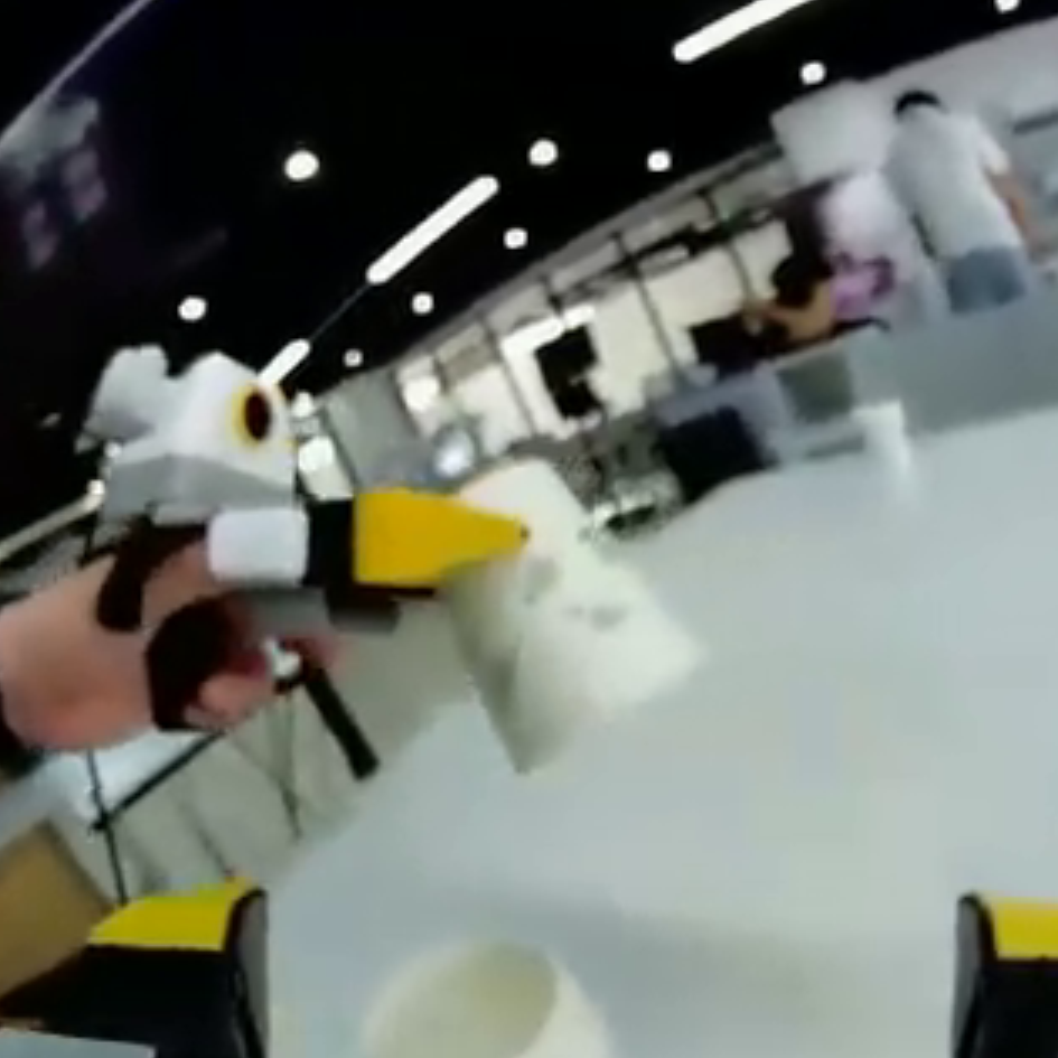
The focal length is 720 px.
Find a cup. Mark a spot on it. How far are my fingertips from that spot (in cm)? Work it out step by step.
Where the fingertips would meet: at (664, 878), depth ≈ 12.8 cm
Cup: at (572, 643), depth ≈ 20.2 cm
Forward = object depth − fingertip depth = 20.2 − 12.8 = 7.4 cm
Right of the fingertips ≈ -2.1 cm
Down from the fingertips ≈ -4.0 cm
Total distance = √(forward² + right² + down²) = √(7.4² + (-2.1)² + (-4.0)²) = 8.7 cm
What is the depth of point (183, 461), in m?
0.222
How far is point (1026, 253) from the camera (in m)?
1.932
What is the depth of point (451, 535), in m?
0.199
